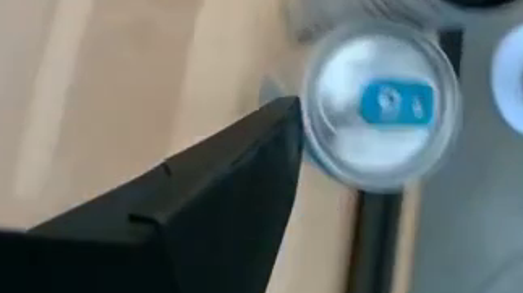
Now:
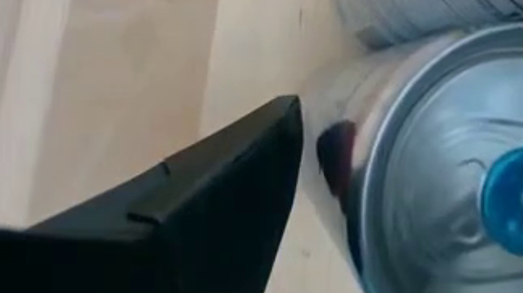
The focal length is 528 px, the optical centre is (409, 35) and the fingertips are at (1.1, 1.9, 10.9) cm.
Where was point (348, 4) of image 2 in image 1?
[294, 14]
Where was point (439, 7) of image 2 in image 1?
[346, 13]
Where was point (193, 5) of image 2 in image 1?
[181, 13]
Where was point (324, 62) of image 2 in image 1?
[274, 52]
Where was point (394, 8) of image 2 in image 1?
[322, 16]
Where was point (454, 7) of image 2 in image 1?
[353, 13]
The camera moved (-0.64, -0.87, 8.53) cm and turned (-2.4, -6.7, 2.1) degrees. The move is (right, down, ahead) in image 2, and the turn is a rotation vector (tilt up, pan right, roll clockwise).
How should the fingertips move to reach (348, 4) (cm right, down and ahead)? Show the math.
In image 1: (294, 14)
Lens distortion: small
Corrected for the turn = (294, 14) rotated by (2.4, 6.7, -2.1) degrees = (356, -5)
Disparity in y = -5 − 4 = -9 px, too small to triangulate
Estimated depth ≈ 17.5 cm
Right of the camera = (x − centre x) × depth ÷ focal length = (348 − 409) × 17.5 ÷ 528 = -2.0 cm
Down from the camera = (y − centre y) × depth ÷ focal length = (4 − 35) × 17.5 ÷ 528 = -1.0 cm
From the fingertips = (right, down, depth) − fingertips = (-2.0, -1.0, 17.5) − (1.1, 1.9, 10.9) = (-3.1, -2.9, 6.6) cm
Between the fingers? no
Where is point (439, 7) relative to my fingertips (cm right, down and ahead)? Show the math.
In image 1: (346, 13)
Lens distortion: small
Corrected for the turn = (346, 13) rotated by (2.4, 6.7, -2.1) degrees = (407, -8)
Disparity in x = 407 − 439 = -32 px
Pixels from centre = 407 − 409 = -2 px
Depth = (focal length × move right − pixels from centre × move ahead) ÷ disparity = (528 × (-0.64) − (-2) × 8.53) ÷ (-32) = (-337.92 − (-17.06)) ÷ (-32) = -320.86 ÷ (-32) = 10.0 cm
Right of the camera = (x − centre x) × depth ÷ focal length = (439 − 409) × 10.0 ÷ 528 = 0.6 cm
Down from the camera = (y − centre y) × depth ÷ focal length = (7 − 35) × 10.0 ÷ 528 = -0.5 cm
From the fingertips = (right, down, depth) − fingertips = (0.6, -0.5, 10.0) − (1.1, 1.9, 10.9) = (-0.5, -2.4, -0.9) cm
Between the fingers? no
